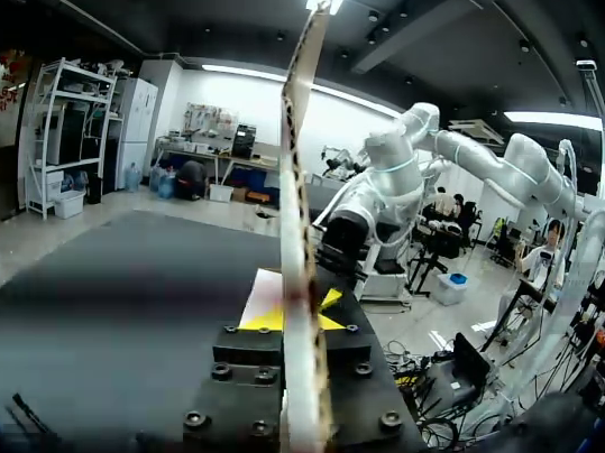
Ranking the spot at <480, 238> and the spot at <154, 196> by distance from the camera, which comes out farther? The spot at <480, 238>
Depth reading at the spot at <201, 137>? About 14.2 feet
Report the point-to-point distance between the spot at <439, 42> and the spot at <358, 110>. About 8.4 feet
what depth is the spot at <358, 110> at About 15.3 feet
